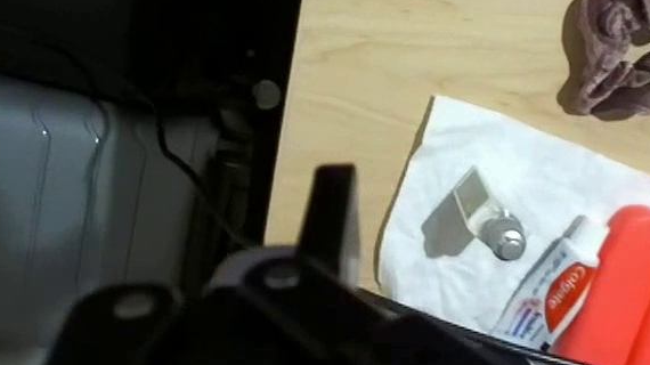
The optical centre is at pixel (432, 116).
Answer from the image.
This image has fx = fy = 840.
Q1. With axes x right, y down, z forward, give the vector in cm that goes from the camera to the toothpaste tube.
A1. (6.9, 11.4, 50.6)

